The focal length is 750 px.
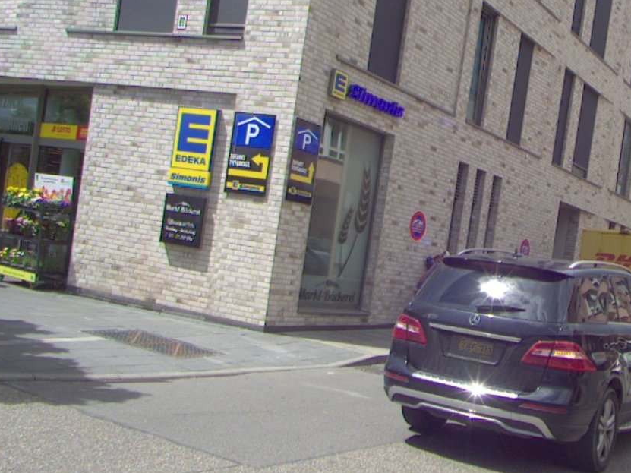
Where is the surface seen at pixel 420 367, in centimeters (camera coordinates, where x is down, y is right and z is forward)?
(105, 87, 615)

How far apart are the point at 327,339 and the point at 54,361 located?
467 centimetres

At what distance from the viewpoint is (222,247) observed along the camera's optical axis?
12.6m

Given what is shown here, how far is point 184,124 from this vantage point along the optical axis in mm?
13085

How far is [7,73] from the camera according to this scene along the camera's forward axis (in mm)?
15445

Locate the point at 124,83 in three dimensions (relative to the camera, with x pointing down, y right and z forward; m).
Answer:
(-2.51, -3.15, 13.88)

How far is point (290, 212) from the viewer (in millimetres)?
12145

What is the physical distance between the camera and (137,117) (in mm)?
13794

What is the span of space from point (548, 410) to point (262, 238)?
7.39 m

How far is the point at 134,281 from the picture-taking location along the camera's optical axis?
13585 millimetres

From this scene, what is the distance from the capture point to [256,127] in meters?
12.4

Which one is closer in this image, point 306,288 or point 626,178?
point 306,288

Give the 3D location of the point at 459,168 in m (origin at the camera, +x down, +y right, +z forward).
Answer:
(-1.41, 3.06, 15.71)

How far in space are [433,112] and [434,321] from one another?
370 inches

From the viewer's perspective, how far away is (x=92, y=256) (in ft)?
46.1

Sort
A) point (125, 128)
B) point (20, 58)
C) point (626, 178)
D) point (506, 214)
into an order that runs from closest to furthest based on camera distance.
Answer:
1. point (125, 128)
2. point (20, 58)
3. point (506, 214)
4. point (626, 178)

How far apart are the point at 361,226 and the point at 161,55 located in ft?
14.3

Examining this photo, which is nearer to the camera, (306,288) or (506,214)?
(306,288)

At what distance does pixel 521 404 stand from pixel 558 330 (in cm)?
62

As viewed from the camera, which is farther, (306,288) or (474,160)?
(474,160)

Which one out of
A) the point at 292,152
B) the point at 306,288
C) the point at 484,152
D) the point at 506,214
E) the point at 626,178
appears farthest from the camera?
the point at 626,178

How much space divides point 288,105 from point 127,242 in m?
3.80

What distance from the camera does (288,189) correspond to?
12.1 m
